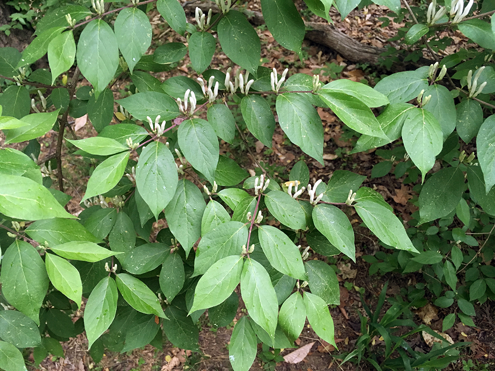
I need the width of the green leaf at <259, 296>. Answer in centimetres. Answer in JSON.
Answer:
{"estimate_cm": 2.3}
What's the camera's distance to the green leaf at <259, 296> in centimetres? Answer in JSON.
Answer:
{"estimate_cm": 30.9}
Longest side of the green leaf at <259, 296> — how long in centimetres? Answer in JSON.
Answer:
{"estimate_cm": 6.0}
